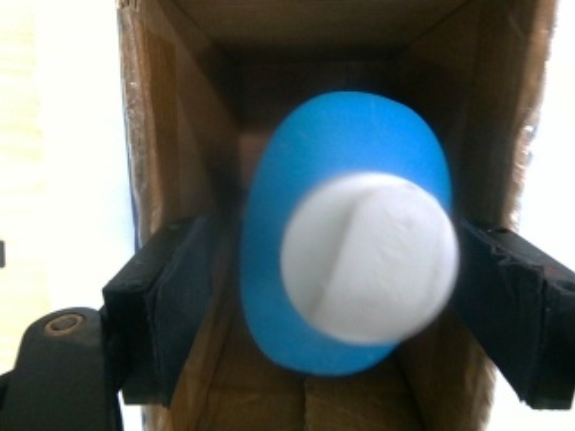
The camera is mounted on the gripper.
Find the real distance, not the image one, between the spot at pixel (24, 214) and the spot at pixel (539, 54). Answer in cm.
=> 30.9cm.
What's the depth to the spot at pixel (18, 121), in cm?
=> 26.2cm.
If I'm looking through this camera, how far away is the spot at pixel (518, 20), in cm?
=> 9.6cm.
Please tell me the depth of the spot at pixel (507, 31) as seen from the camera. Answer in cm.
=> 9.9cm.
In this picture, how far from the camera is the spot at pixel (24, 214), in cm?
=> 27.5cm.
camera to the spot at pixel (509, 270) distance pls
Answer in cm.
=> 7.2cm.
How far is the spot at pixel (18, 121) from the spot at pixel (144, 67), in cm?
=> 22.9cm.
